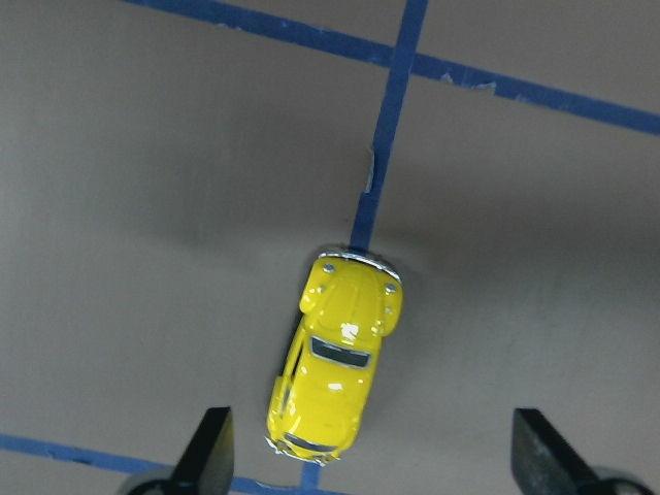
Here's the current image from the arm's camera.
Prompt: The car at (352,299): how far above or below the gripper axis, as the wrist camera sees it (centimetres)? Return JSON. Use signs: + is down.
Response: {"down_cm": -2.7}

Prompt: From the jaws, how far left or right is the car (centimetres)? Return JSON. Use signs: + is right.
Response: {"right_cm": -0.4}

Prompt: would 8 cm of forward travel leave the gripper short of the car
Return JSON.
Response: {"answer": false}

